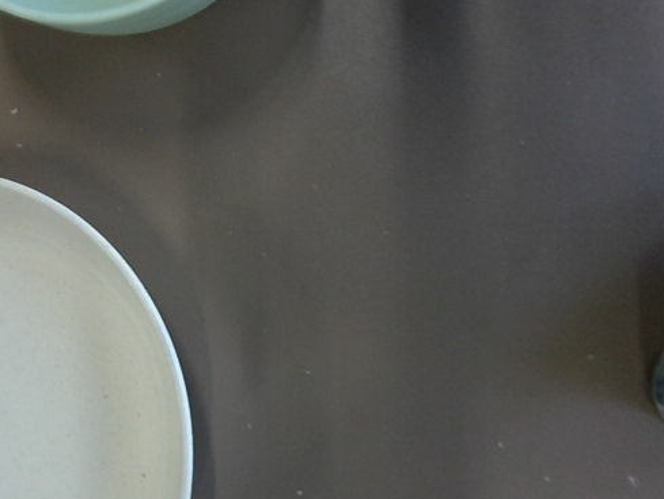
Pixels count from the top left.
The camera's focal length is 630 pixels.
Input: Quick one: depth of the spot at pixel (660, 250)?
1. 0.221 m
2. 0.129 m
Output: 1. 0.221 m
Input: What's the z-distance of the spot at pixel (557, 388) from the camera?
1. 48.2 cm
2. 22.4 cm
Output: 2. 22.4 cm
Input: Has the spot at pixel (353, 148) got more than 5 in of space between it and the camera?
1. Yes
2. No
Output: 1. Yes
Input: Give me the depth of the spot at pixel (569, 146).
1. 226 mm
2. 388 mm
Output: 1. 226 mm
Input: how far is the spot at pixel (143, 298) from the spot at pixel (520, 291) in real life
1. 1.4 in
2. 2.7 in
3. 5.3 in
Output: 3. 5.3 in
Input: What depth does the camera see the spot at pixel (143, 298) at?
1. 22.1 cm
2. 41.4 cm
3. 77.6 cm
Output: 1. 22.1 cm
